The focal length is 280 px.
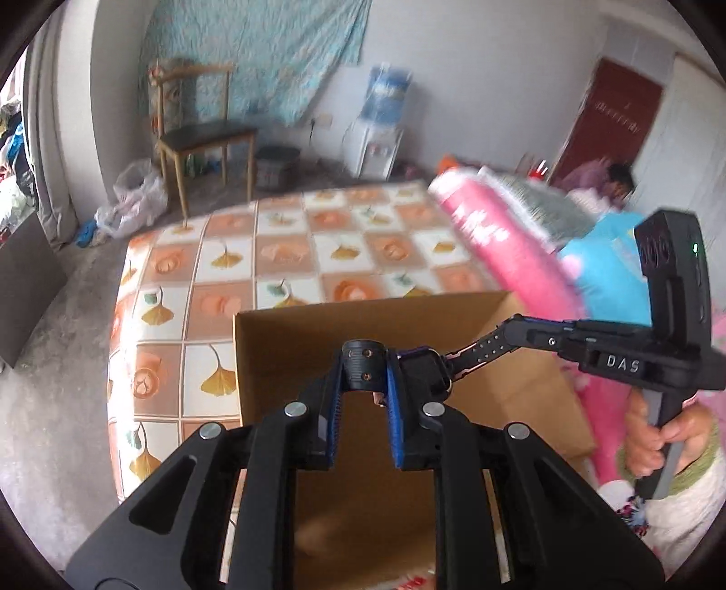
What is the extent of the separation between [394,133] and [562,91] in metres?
1.930

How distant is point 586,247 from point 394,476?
0.555m

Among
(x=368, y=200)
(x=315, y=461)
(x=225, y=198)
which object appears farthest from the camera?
(x=225, y=198)

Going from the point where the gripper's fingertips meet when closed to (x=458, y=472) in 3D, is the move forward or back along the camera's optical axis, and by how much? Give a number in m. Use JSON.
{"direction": "back", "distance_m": 0.078}

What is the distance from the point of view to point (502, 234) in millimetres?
571

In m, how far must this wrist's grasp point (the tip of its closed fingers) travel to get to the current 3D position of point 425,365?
0.061

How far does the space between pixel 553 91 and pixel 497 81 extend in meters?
0.734

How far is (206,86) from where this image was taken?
1.113 meters

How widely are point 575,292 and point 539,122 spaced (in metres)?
2.421

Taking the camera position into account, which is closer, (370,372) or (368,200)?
(370,372)

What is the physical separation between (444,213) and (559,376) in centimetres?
47.6

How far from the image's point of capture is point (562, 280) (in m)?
0.502

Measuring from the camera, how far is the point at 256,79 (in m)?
1.216

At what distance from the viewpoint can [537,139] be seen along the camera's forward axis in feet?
6.703

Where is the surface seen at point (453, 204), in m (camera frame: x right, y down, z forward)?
(0.230, -0.222, 0.683)

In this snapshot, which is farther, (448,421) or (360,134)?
(360,134)

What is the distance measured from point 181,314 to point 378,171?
168.4 cm

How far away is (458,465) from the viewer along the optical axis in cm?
5.5

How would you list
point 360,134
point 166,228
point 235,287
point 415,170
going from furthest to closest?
point 415,170 → point 360,134 → point 166,228 → point 235,287

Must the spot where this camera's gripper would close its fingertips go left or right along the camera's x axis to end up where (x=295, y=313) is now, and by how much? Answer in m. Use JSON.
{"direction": "left", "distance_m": 0.058}

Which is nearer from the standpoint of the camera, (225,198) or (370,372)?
(370,372)

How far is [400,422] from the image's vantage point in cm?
7.4

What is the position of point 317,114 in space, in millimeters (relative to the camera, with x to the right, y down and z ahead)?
(-312, -1137, 1534)

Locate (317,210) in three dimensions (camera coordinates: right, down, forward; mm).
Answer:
(-97, -159, 542)

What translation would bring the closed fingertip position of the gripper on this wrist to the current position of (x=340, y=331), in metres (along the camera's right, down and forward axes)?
(-0.024, 0.005, 0.134)

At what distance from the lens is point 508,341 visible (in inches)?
6.94

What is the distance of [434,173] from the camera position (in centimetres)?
202.1
